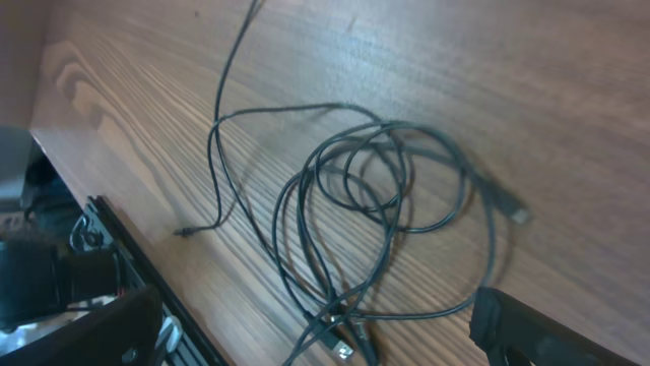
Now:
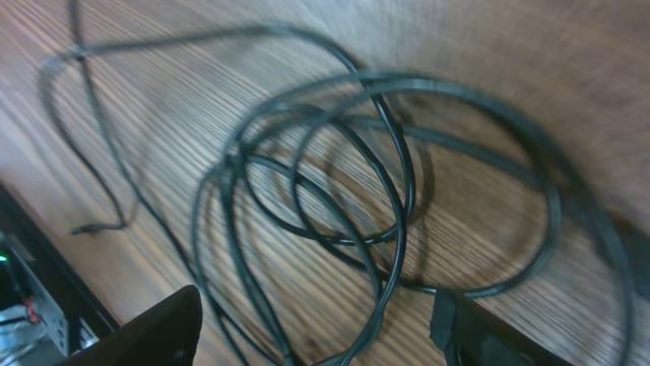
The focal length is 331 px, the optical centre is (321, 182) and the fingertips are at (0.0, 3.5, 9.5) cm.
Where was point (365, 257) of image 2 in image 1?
[381, 217]
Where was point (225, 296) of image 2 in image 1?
[289, 265]
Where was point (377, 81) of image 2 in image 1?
[387, 125]
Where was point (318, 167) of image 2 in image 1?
[357, 172]
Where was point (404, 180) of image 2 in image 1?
[401, 173]
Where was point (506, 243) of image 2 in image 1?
[448, 200]
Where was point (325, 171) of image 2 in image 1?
[360, 174]
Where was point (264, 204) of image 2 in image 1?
[327, 193]
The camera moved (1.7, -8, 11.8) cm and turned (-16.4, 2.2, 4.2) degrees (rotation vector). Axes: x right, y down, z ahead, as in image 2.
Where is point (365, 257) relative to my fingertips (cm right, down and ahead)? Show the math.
Match in image 1: (381, 217)
Lens distortion: small
Without the rotation = (381, 217) rotated by (16.4, -2.2, -4.2) degrees = (367, 118)
Shift in y = 118 − 257 = -139 px
Pixels from centre = 118 − 182 = -64 px
Depth = (focal length × move down − pixels from centre × move ahead) ÷ shift = (331 × (-8) − (-64) × 11.8) ÷ (-139) = (-2648 − (-755.2)) ÷ (-139) = -1892.8 ÷ (-139) = 13.6 cm
Right of the camera = (x − centre x) × depth ÷ focal length = (365 − 321) × 13.6 ÷ 331 = 1.8 cm
Down from the camera = (y − centre y) × depth ÷ focal length = (257 − 182) × 13.6 ÷ 331 = 3.1 cm
Offset = (right, down, depth) − fingertips = (1.8, 3.1, 13.6) − (0.0, 3.5, 9.5) = (1.8, -0.4, 4.1) cm
Would closing now pinch that exact spot? no
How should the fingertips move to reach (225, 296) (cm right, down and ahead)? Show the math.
Match in image 1: (289, 265)
Lens distortion: small
Without the rotation = (289, 265) rotated by (16.4, -2.2, -4.2) degrees = (280, 171)
Shift in y = 171 − 296 = -125 px
Pixels from centre = 171 − 182 = -11 px
Depth = (focal length × move down − pixels from centre × move ahead) ÷ shift = (331 × (-8) − (-11) × 11.8) ÷ (-125) = (-2648 − (-129.8)) ÷ (-125) = -2518.2 ÷ (-125) = 20.1 cm
Right of the camera = (x − centre x) × depth ÷ focal length = (225 − 321) × 20.1 ÷ 331 = -5.8 cm
Down from the camera = (y − centre y) × depth ÷ focal length = (296 − 182) × 20.1 ÷ 331 = 6.9 cm
Offset = (right, down, depth) − fingertips = (-5.8, 6.9, 20.1) − (0.0, 3.5, 9.5) = (-5.8, 3.4, 10.6) cm
Would closing now pinch that exact spot? no
